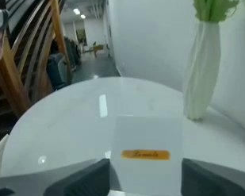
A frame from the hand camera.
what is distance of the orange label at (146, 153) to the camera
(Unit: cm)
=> Somewhere near 9.6cm.
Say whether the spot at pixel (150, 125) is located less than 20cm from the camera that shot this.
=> yes
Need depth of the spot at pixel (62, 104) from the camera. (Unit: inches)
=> It's about 16.7in away.
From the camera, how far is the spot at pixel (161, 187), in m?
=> Depth: 0.081m.
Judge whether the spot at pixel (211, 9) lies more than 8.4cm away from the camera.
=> yes
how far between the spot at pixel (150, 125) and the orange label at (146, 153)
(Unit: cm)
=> It's about 2.5cm.
